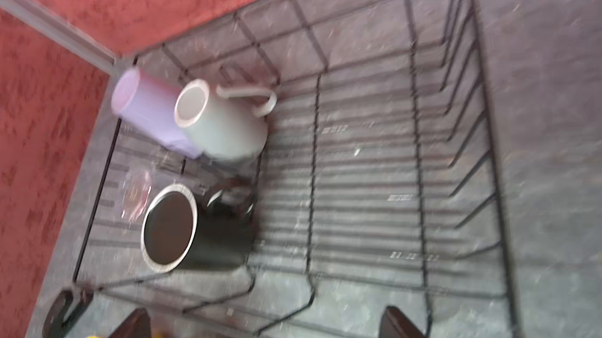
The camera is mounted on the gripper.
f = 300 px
- Is the gripper's horizontal pixel coordinate smaller or larger than the lilac tumbler's, when x is measured from the left edge of the camera image?
- Larger
- If you stood where the camera is, facing the same way, which way, right or left, would you turn your head to look straight at the lilac tumbler?
- Left
- If I widen the canvas only on the side opposite where the mug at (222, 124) lies relative to the gripper, do I extend the left or right edge?
- Right
